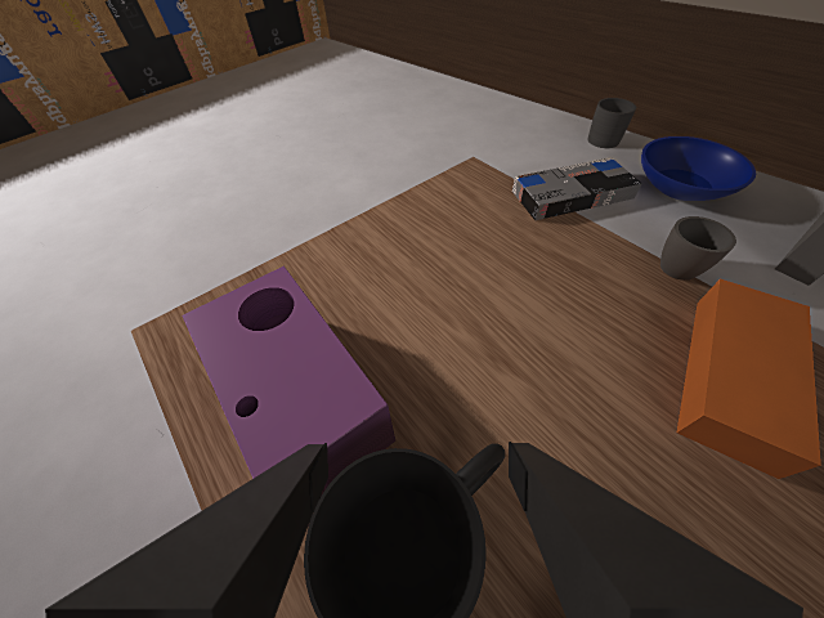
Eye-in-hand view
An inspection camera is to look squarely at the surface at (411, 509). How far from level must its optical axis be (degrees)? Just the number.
90

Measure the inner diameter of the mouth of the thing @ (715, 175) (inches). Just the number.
4.0

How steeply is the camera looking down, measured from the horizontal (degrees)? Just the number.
52

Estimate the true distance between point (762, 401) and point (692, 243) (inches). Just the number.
5.3

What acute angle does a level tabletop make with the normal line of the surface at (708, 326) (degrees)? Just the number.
1

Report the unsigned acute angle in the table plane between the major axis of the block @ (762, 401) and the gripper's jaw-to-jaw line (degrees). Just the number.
59

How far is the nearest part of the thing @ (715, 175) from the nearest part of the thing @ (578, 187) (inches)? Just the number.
0.5

